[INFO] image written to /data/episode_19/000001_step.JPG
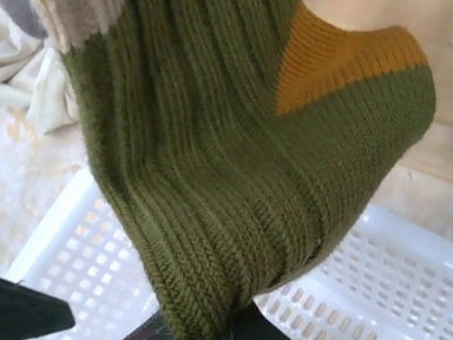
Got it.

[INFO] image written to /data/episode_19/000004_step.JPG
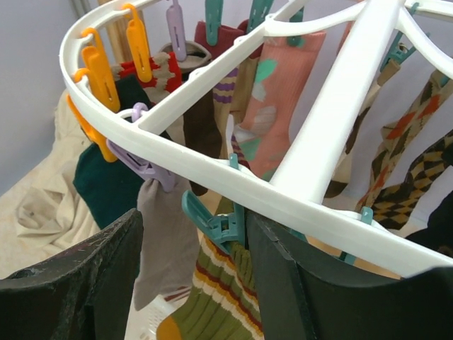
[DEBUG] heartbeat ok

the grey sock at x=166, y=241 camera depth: 25.6 centimetres
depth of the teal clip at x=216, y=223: 17.2 centimetres
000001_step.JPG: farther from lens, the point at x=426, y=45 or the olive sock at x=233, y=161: The point at x=426, y=45
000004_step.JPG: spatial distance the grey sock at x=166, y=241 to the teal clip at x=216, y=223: 10.0 centimetres
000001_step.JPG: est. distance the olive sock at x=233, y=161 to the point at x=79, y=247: 25.1 centimetres
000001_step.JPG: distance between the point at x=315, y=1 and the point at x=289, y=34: 35.6 centimetres
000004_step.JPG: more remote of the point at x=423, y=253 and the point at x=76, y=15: The point at x=76, y=15
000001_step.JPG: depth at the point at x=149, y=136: 10.1 centimetres
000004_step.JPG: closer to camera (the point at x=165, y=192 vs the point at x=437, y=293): The point at x=437, y=293
